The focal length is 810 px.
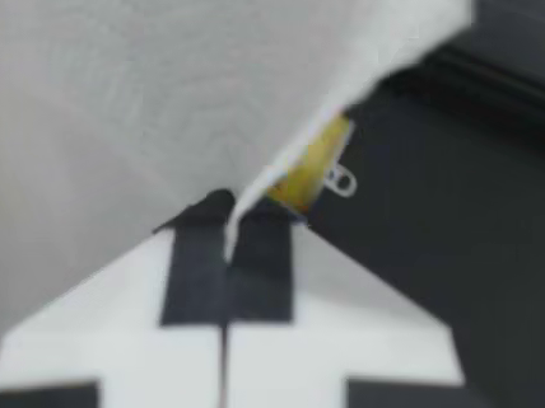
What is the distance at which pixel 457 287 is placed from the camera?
41.1 centimetres

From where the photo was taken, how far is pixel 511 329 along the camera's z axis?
40.2cm

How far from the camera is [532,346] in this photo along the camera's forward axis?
15.72 inches

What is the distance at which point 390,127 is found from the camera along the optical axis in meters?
0.49

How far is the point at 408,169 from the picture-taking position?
0.47 meters

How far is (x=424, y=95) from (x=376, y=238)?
143 millimetres

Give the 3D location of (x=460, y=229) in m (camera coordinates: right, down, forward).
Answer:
(0.101, 0.014, 0.443)

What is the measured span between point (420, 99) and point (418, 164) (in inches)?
2.54

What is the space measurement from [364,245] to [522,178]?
0.13 m

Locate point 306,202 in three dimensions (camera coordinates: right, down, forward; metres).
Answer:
(0.016, -0.001, 0.379)

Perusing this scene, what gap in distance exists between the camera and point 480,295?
0.41m

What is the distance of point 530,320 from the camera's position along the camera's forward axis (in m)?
0.41

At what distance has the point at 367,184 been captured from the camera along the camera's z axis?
448mm

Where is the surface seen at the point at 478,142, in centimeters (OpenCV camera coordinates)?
(12.5, -3.7, 50.5)

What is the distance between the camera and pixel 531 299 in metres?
0.42

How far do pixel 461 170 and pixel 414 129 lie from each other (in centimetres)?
3.9
